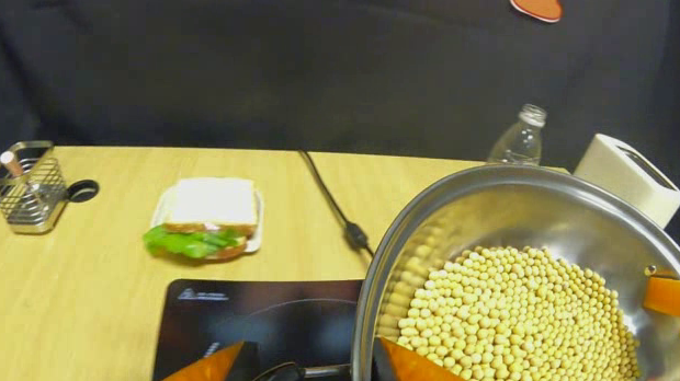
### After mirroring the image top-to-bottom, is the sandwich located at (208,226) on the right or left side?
left

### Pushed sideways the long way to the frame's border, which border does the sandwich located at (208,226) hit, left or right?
right

